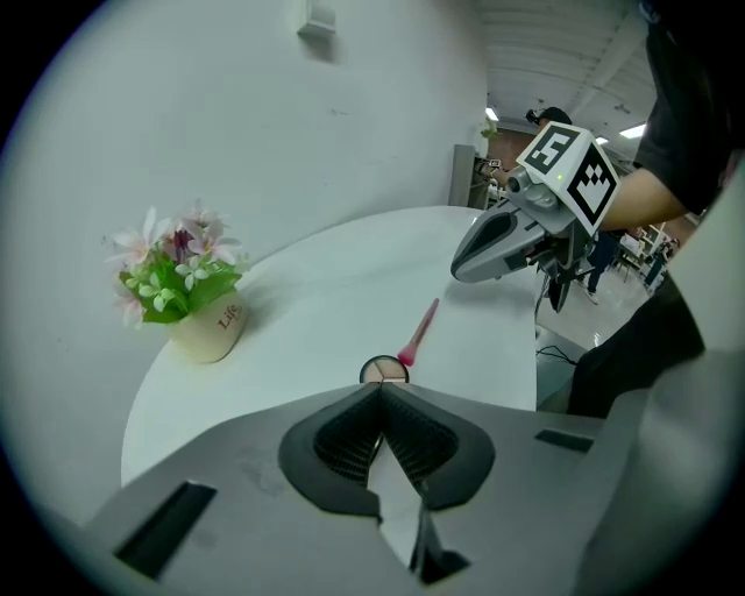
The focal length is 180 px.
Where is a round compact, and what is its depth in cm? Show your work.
Pixel: (381, 369)
Edges: (362, 369), (405, 369)
Size in pixels = 405 - 362 = 43 px
Actual size ~ 4.3 cm
Distance = focal length * actual size / size in pixels = 180 * 4.3 / 43 = 18.0 cm
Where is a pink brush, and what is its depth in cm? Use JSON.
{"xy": [408, 354], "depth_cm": 19.3}
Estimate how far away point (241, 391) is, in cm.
16.3
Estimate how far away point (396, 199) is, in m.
0.678
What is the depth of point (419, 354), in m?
0.198
